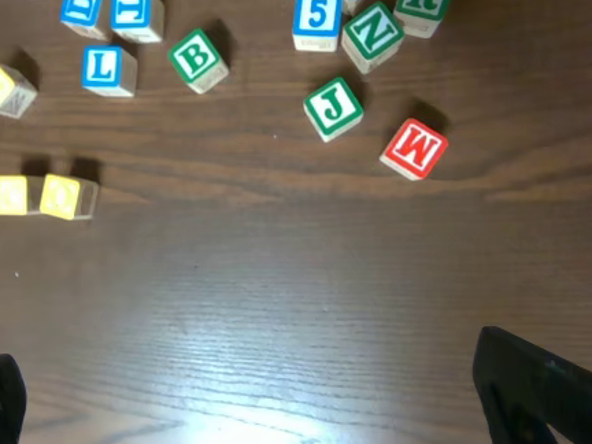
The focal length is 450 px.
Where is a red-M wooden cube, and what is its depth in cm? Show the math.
Position in the image: (411, 147)
Edge pixels: (398, 173), (429, 128)
Apparent span = √((429 - 398)² + (173 - 128)²) = 55 px
Real span ≈ 3.4 cm
Distance from the camera = focal length × real span / apparent span = 450 × 3.4 / 55 = 27.8 cm
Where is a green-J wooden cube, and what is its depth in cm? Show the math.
Position in the image: (333, 107)
Edge pixels: (320, 88), (347, 131)
Apparent span = √((347 - 320)² + (131 - 88)²) = 51 px
Real span ≈ 3.4 cm
Distance from the camera = focal length × real span / apparent span = 450 × 3.4 / 51 = 30.0 cm
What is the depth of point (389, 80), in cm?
31.7
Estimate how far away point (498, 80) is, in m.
0.303
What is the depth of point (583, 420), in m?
0.066
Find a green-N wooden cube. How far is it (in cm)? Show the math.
Position in the image: (370, 33)
Edge pixels: (356, 15), (387, 58)
Apparent span = √((387 - 356)² + (58 - 15)²) = 53 px
Real span ≈ 3.5 cm
Distance from the camera = focal length × real span / apparent span = 450 × 3.5 / 53 = 29.7 cm
